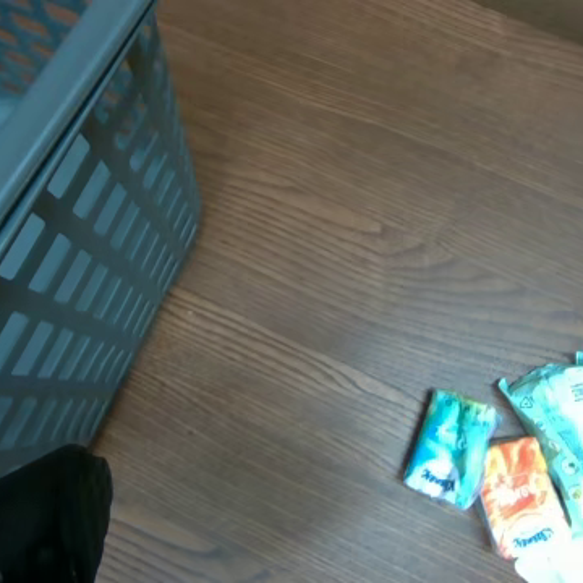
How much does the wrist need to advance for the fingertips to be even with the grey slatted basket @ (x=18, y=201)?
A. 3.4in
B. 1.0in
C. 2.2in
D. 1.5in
A
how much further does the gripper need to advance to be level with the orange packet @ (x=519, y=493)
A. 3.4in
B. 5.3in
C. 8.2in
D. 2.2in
C
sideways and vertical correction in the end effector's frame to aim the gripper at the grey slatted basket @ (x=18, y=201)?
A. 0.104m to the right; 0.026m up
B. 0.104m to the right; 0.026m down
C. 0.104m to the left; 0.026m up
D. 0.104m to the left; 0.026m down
C
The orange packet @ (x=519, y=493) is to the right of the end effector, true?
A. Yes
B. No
A
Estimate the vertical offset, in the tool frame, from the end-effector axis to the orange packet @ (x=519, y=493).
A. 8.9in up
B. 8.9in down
B
